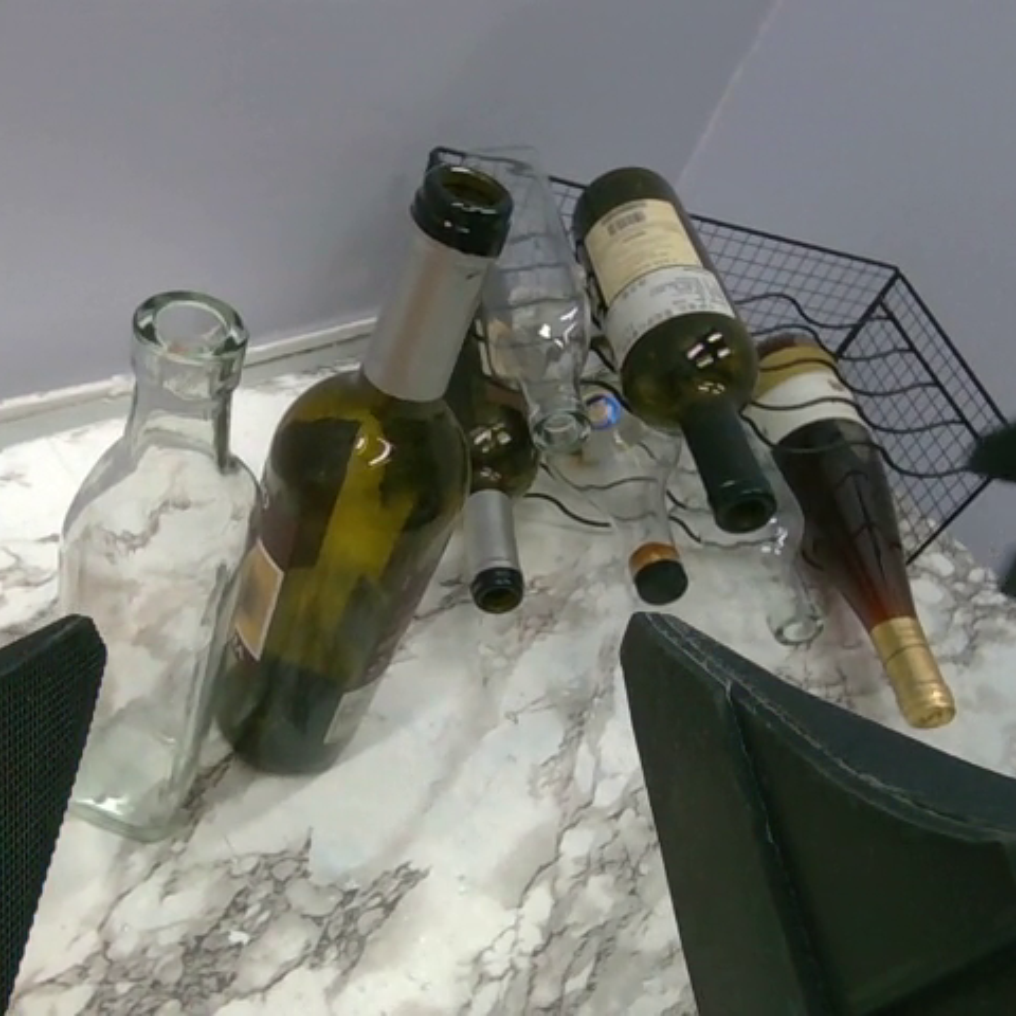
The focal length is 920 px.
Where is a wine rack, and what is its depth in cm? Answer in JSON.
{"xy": [803, 286], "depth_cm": 81.7}
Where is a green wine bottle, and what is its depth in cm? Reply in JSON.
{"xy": [485, 403], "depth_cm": 55.2}
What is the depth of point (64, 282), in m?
0.52
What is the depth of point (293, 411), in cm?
32.5
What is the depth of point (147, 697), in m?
0.32
